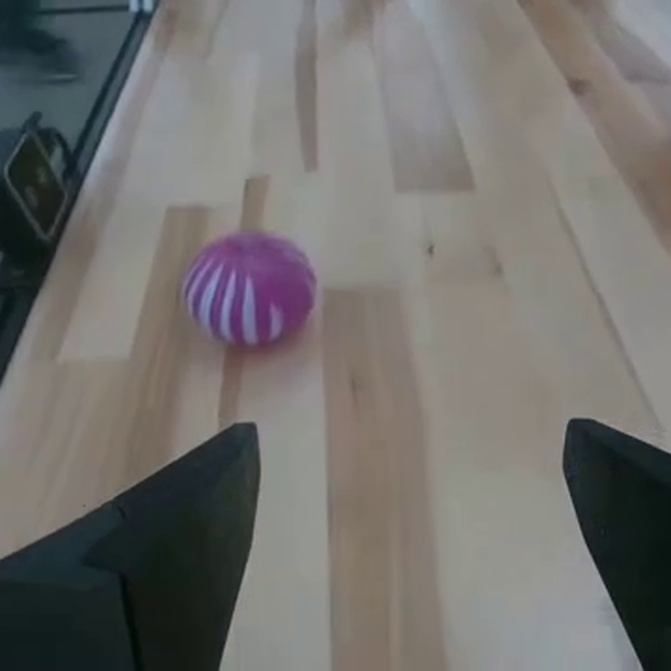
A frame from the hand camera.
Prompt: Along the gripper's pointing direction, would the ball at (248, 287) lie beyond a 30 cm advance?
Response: no

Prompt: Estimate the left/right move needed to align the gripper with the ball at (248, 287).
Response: 5.4 cm to the left

